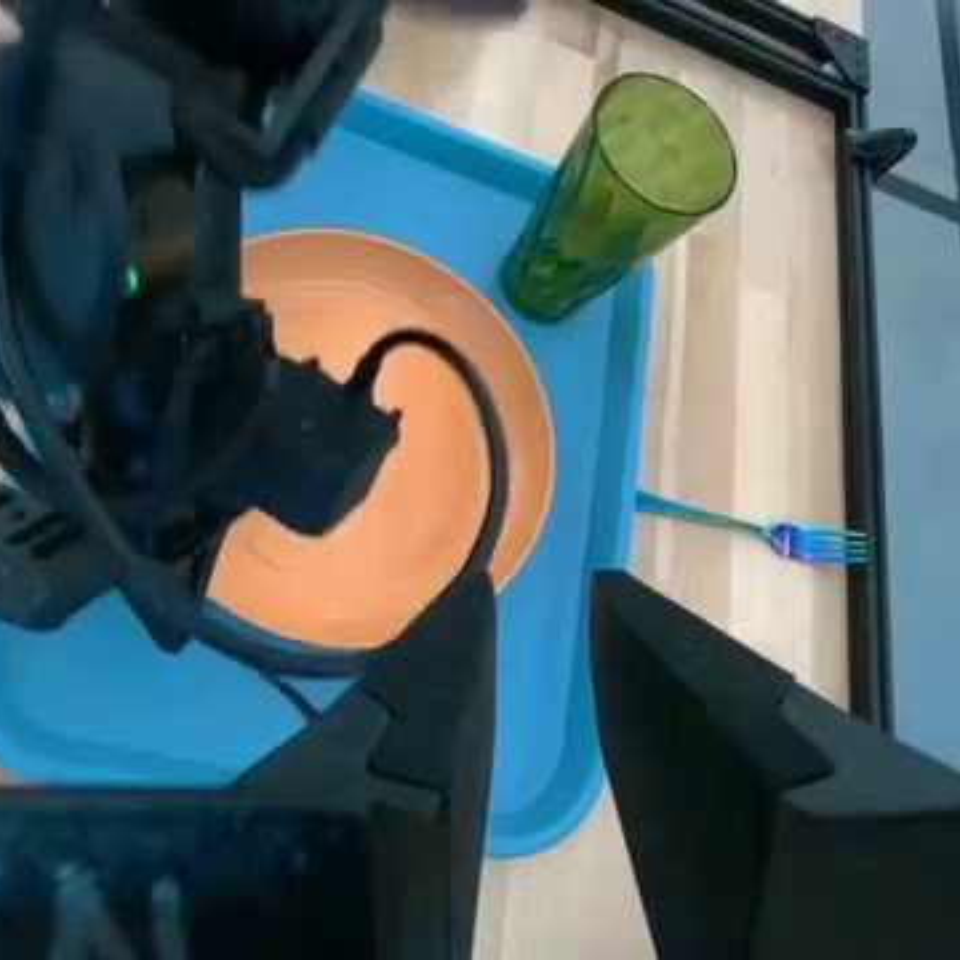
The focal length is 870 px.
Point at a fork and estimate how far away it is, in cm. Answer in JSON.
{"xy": [814, 545], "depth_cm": 61.6}
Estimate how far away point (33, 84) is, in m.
0.179
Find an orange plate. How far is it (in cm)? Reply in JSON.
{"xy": [334, 588], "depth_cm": 47.7}
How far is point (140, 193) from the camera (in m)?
0.205
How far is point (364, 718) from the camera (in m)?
0.069
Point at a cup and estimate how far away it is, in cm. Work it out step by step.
Pixel: (644, 177)
Opposite edges: (504, 263), (712, 110)
Apparent size = √((712 - 504)² + (263 - 110)²) = 258 px
Real size ≈ 15.9 cm
Depth = focal length × real size / apparent size = 870 × 15.9 / 258 = 53.6 cm
